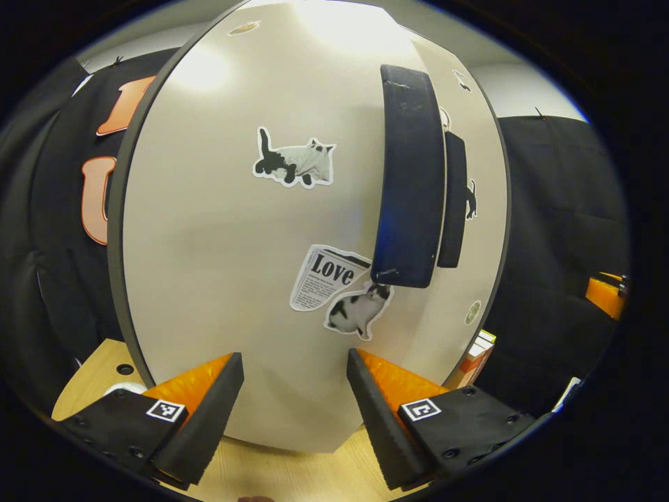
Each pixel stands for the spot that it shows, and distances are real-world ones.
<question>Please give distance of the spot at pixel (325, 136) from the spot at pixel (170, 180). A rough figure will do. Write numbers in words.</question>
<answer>one hundred one millimetres</answer>
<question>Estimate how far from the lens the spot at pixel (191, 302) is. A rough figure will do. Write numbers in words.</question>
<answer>one hundred twenty millimetres</answer>
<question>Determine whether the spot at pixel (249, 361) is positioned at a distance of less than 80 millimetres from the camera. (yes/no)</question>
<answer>no</answer>
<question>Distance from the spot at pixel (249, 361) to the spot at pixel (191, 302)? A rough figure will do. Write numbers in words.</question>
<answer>seventy-one millimetres</answer>
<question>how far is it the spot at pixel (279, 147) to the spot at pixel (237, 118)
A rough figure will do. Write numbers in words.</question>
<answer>thirty-six millimetres</answer>
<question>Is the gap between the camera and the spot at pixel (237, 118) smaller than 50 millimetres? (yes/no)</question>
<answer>no</answer>
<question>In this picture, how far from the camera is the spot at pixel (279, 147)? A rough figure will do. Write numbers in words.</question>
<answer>one hundred sixteen millimetres</answer>
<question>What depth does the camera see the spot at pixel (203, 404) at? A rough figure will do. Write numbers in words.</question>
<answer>sixty-four millimetres</answer>
